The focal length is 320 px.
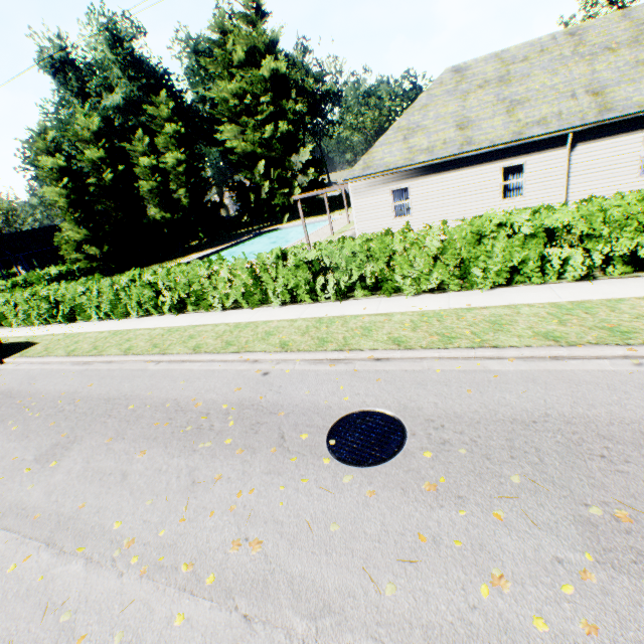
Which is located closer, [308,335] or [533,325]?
[533,325]

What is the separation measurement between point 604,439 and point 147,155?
4140cm

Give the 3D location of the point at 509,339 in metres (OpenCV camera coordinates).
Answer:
(3.43, 0.32, 5.89)

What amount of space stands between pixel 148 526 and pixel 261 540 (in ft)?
5.09

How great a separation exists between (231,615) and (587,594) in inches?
116

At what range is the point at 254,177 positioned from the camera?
40.9 meters

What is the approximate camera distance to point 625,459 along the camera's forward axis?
3469 mm

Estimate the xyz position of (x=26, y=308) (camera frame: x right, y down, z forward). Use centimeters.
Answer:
(-1391, -64, 1516)

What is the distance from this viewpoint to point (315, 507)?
3.71 metres

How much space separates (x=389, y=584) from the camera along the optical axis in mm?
2859

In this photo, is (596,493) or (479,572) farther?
(596,493)

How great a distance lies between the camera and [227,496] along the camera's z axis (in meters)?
4.10

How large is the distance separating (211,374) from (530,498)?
6.18m

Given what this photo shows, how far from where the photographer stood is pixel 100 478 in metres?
4.91

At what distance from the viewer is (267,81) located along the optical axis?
123 ft

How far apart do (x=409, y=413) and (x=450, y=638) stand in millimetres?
2613

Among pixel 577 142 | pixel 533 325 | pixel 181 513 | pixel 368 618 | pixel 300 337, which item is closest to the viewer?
pixel 368 618

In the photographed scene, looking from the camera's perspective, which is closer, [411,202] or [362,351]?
[362,351]

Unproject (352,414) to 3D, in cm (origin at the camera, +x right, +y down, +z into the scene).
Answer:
(48, 145, 507)

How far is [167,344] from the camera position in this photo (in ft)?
30.9

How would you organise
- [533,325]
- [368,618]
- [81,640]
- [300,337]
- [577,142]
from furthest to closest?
[577,142] > [300,337] > [533,325] > [81,640] > [368,618]

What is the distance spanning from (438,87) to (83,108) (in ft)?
158

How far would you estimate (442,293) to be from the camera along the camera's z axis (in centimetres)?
864
